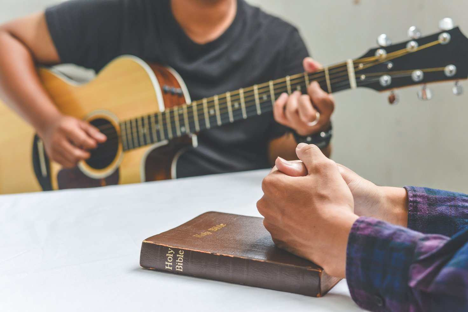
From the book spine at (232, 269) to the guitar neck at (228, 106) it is 0.597 m.
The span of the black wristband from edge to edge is 0.025 m.
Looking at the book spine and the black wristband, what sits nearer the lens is the book spine.
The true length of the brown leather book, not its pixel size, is 0.201 m.
